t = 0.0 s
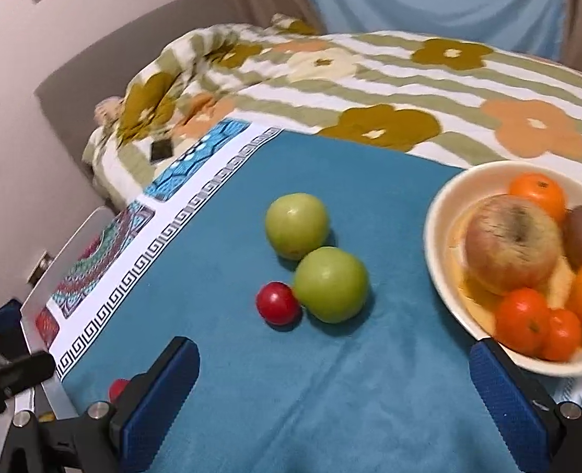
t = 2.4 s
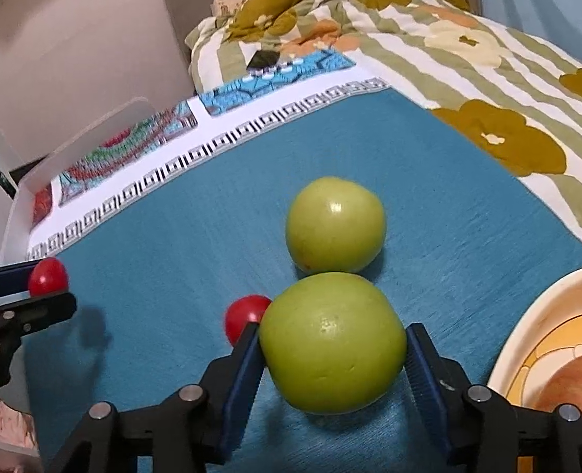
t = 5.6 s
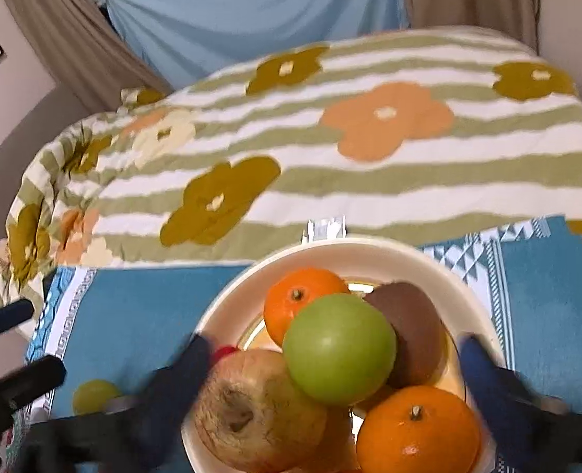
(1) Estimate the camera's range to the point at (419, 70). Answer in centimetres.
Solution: approximately 69.3 centimetres
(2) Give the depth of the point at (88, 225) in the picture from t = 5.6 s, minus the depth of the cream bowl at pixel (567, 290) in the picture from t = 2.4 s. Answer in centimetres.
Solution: 78.6 centimetres
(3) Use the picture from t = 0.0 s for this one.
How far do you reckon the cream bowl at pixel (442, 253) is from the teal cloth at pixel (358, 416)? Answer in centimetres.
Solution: approximately 13.1 centimetres
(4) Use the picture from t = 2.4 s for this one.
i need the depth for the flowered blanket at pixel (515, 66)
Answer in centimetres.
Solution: approximately 64.3 centimetres
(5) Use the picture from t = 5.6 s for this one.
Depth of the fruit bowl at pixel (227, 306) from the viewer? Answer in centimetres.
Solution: approximately 22.5 centimetres
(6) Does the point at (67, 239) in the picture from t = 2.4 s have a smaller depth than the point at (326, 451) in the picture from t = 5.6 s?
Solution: no
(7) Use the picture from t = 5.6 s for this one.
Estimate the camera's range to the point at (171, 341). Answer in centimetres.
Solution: approximately 26.6 centimetres
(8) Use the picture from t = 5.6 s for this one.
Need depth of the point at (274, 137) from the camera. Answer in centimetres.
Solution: approximately 71.9 centimetres
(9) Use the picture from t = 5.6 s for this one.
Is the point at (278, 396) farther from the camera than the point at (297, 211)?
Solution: no
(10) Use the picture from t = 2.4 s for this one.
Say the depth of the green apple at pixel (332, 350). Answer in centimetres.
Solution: approximately 9.4 centimetres
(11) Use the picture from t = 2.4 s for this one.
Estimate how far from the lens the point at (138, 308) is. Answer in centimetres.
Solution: approximately 20.0 centimetres
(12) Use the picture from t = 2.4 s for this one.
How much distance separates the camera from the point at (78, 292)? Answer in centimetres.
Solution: approximately 21.9 centimetres
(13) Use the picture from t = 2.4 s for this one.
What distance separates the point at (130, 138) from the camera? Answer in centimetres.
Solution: approximately 33.3 centimetres
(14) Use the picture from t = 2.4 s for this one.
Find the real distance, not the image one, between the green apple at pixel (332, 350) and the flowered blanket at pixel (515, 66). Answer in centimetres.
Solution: approximately 97.0 centimetres
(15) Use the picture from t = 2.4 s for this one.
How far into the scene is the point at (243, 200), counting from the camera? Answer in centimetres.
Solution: approximately 23.7 centimetres
